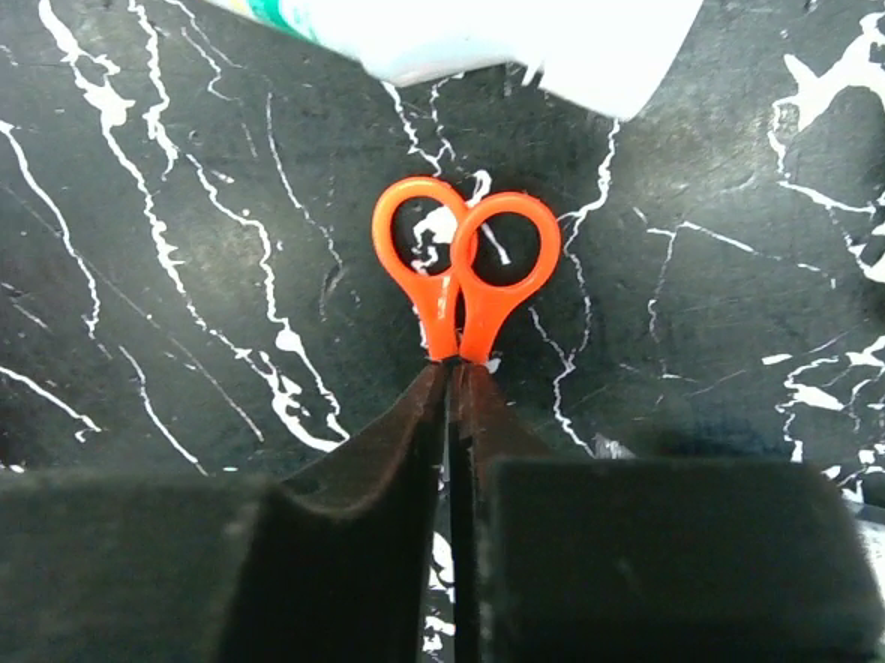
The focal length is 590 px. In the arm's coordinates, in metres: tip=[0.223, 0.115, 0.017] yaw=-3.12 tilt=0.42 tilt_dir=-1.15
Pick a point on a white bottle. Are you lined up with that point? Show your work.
White bottle: pixel (450, 3)
Where the gripper would land: (449, 374)
Gap right in the image ≈ 0.007 m
Gap up in the image ≈ 0.084 m
Image right, in the arm's axes = (cos(yaw), sin(yaw)) = (cos(-3.12), sin(-3.12)) = (-1.000, -0.022)
Image up, in the arm's axes = (-sin(yaw), cos(yaw)) = (0.022, -1.000)
Move = gap right * image right + gap up * image up = 0.007 * (-1.000, -0.022) + 0.084 * (0.022, -1.000) = (-0.005, -0.084) m
Target = tip + move = (0.223, 0.115) + (-0.005, -0.084) = (0.218, 0.031) m
Distance to move = sqrt((-0.005)^2 + (-0.084)^2) = 0.084 m
Lined up (within 0.02 m)? 0.084 >= 0.02, so no
